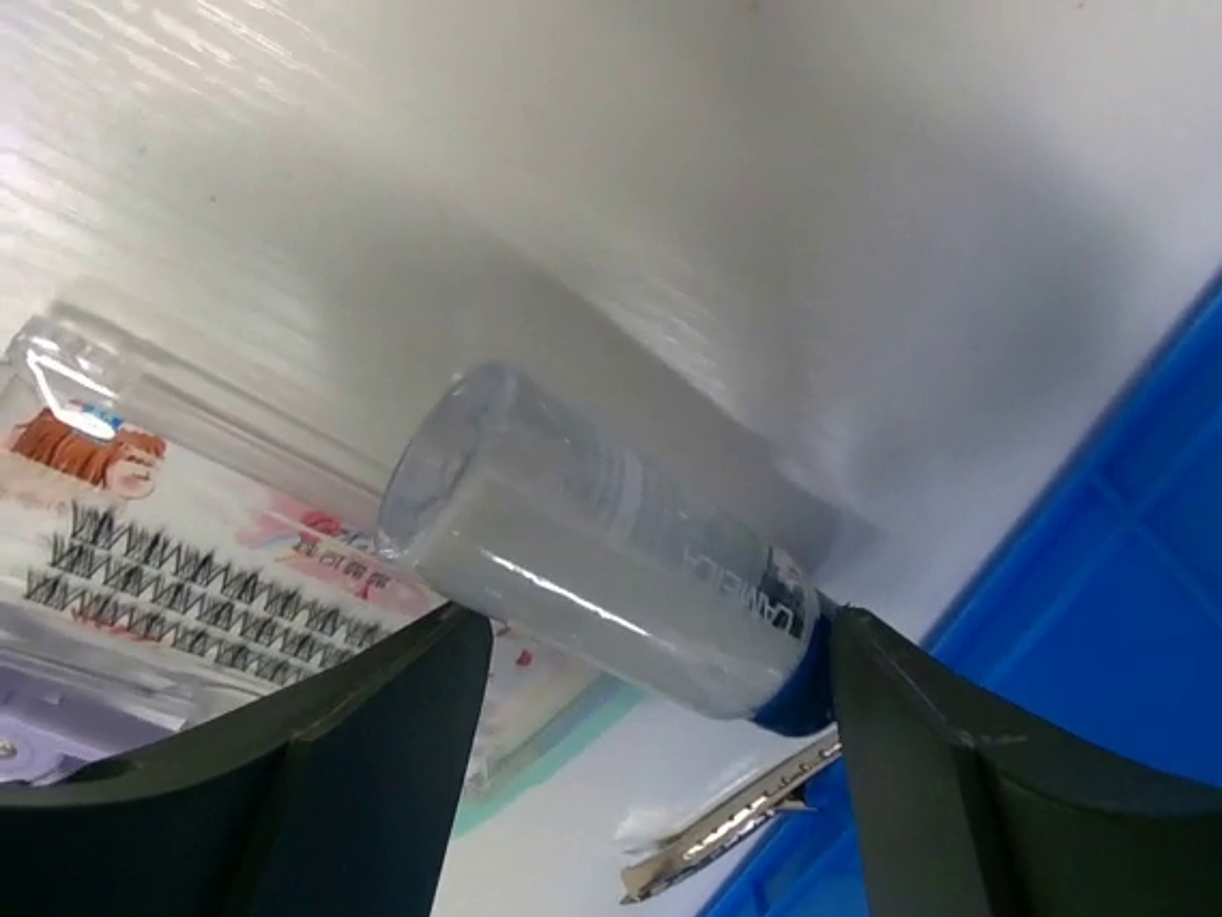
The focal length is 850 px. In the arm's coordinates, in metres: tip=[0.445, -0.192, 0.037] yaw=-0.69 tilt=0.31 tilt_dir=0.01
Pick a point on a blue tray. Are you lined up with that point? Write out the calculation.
Blue tray: pixel (1175, 610)
Going straight down, the gripper lands at: (652, 617)
Gap right in the image ≈ 0.092 m
Gap up in the image ≈ 0.000 m
Image right, in the arm's axes = (cos(yaw), sin(yaw)) = (cos(-0.69), sin(-0.69)) = (0.771, -0.637)
Image up, in the arm's axes = (-sin(yaw), cos(yaw)) = (0.637, 0.771)
Move = gap right * image right + gap up * image up = 0.092 * (0.771, -0.637) + 0.000 * (0.637, 0.771) = (0.071, -0.059) m
Target = tip + move = (0.445, -0.192) + (0.071, -0.059) = (0.516, -0.251) m
Length of the move = sqrt(0.071^2 + (-0.059)^2) = 0.092 m
Lined up (within 0.02 m)? 0.092 >= 0.02, so no
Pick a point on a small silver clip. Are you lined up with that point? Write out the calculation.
Small silver clip: pixel (733, 821)
Going straight down, the gripper lands at: (652, 617)
Gap right in the image ≈ 0.024 m
Gap up in the image ≈ -0.106 m
Image right, in the arm's axes = (cos(yaw), sin(yaw)) = (cos(-0.69), sin(-0.69)) = (0.771, -0.637)
Image up, in the arm's axes = (-sin(yaw), cos(yaw)) = (0.637, 0.771)
Move = gap right * image right + gap up * image up = 0.024 * (0.771, -0.637) + (-0.106) * (0.637, 0.771) = (-0.049, -0.097) m
Target = tip + move = (0.445, -0.192) + (-0.049, -0.097) = (0.396, -0.289) m
Length of the move = sqrt((-0.049)^2 + (-0.097)^2) = 0.109 m
Lined up (within 0.02 m)? 0.109 >= 0.02, so no
